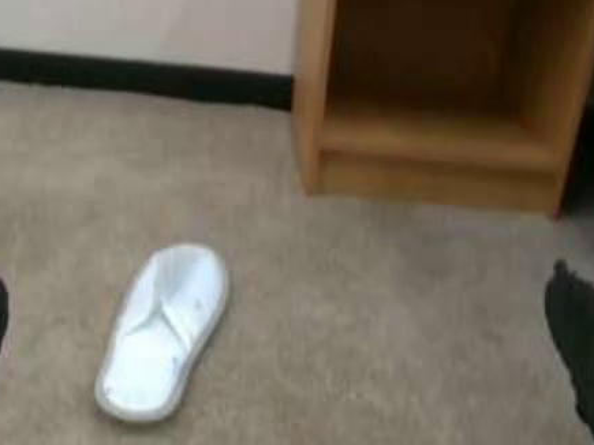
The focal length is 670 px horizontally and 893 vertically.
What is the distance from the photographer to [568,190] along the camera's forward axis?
3.890ft

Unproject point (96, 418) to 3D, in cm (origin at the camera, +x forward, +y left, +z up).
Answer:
(61.3, 19.3, -14.1)

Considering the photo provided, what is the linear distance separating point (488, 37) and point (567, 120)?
291 mm

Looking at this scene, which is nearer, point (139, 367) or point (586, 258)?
point (139, 367)

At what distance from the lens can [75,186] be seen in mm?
976

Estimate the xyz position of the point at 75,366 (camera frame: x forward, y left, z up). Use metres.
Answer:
(0.667, 0.231, -0.113)

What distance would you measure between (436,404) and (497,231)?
0.388 m

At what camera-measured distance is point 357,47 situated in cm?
130.4

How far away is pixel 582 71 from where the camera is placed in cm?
104.1

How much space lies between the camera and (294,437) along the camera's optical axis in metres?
0.637

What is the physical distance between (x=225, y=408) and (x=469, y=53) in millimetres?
865

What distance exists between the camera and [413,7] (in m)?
1.288

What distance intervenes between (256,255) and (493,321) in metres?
0.307

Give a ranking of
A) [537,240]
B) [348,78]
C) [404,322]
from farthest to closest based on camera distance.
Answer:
[348,78] > [537,240] > [404,322]

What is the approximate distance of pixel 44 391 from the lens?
0.631m

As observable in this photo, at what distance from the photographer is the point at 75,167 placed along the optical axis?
1023mm

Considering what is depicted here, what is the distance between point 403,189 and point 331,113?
0.513 feet

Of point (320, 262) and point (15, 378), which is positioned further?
point (320, 262)

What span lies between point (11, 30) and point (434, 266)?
2.806 ft

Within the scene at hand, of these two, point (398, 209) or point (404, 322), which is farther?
point (398, 209)

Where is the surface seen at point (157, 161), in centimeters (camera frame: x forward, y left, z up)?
(107.2, 22.8, 7.3)

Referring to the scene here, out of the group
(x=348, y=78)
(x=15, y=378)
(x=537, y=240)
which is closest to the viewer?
(x=15, y=378)

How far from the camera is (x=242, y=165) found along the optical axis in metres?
1.106
